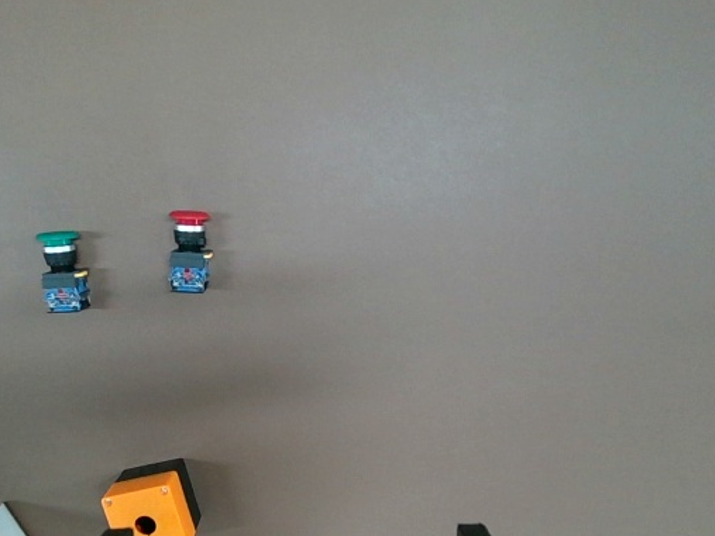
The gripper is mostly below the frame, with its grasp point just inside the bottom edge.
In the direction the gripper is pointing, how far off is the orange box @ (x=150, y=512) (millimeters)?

372 millimeters.

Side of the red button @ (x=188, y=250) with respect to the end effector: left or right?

Hmm, left.

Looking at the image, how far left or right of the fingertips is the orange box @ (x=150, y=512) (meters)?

0.171 meters to the left to line up with the orange box @ (x=150, y=512).

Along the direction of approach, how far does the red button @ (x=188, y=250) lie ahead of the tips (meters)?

0.385 meters ahead.

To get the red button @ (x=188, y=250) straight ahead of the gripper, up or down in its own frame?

In the gripper's own frame, pointing straight at the red button @ (x=188, y=250) requires the gripper to move up.

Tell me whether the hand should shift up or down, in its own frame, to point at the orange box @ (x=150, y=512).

In the end effector's frame, the vertical direction toward the orange box @ (x=150, y=512) is down.

